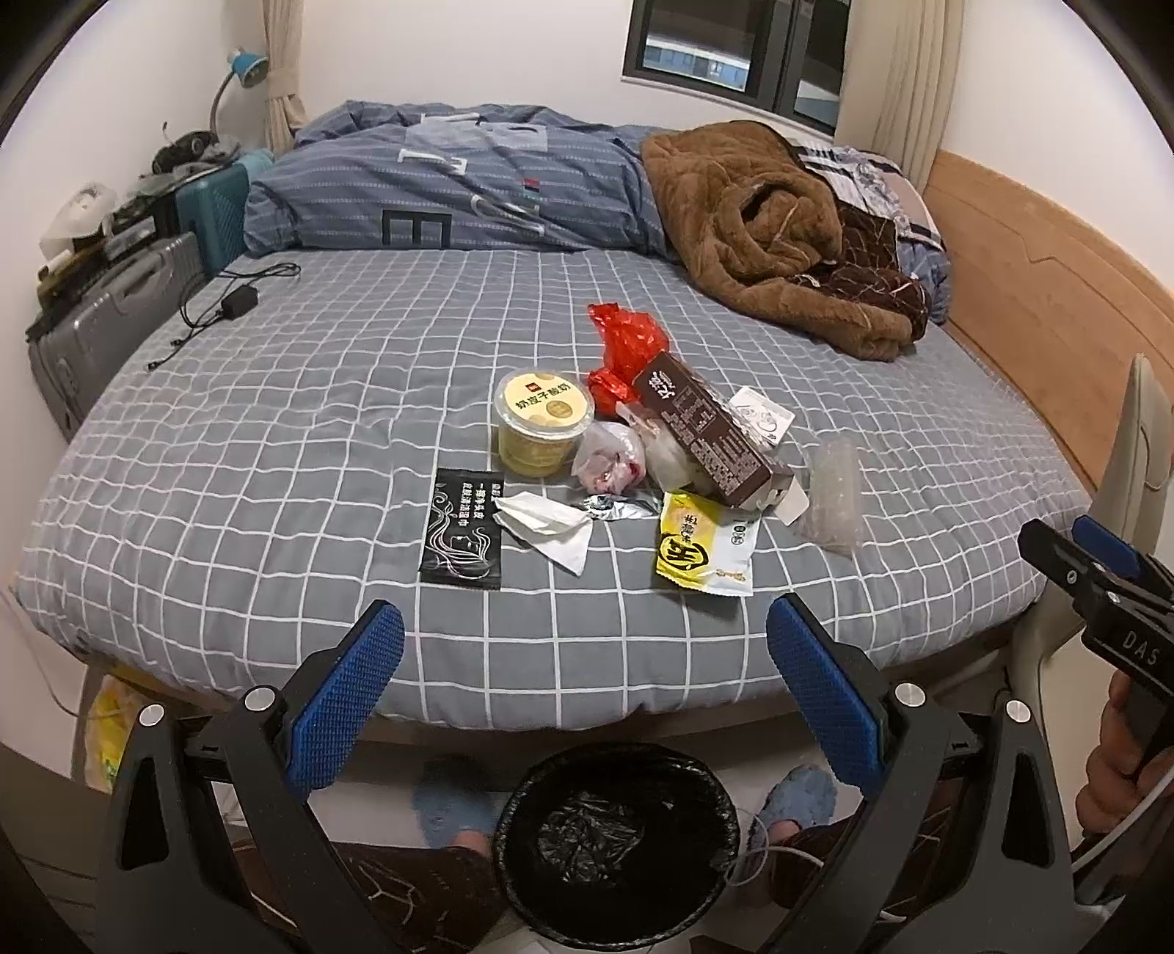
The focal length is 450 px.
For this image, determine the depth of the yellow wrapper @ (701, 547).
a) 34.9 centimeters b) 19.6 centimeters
a
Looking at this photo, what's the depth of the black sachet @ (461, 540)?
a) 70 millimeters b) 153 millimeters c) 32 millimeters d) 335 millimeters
d
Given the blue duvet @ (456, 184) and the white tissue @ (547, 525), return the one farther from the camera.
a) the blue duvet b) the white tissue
a
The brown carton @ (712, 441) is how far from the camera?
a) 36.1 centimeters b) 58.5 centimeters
a
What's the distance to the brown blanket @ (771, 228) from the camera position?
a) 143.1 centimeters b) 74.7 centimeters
b
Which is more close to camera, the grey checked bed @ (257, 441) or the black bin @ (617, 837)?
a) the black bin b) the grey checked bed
b
